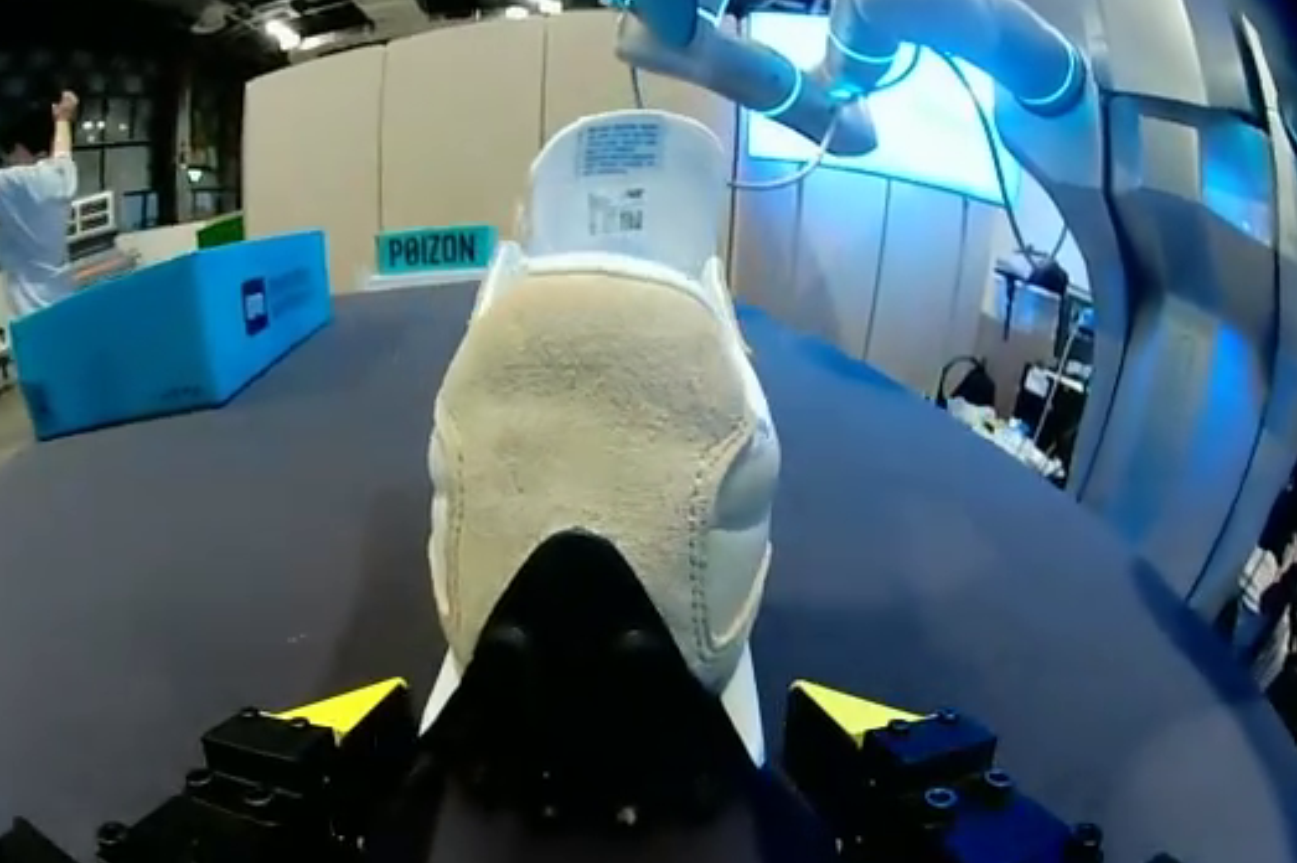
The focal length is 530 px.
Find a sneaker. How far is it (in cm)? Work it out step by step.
Pixel: (603, 442)
Endpoints: (435, 412), (776, 436)
Span in pixels = sqrt((776 - 435)^2 + (436 - 412)^2) = 342 px
True span ≈ 6.8 cm
Distance from the camera = focal length * true span / span in pixels = 530 * 6.8 / 342 = 10.5 cm
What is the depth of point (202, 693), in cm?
13.2
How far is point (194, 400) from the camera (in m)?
0.356
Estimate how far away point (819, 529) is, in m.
0.234
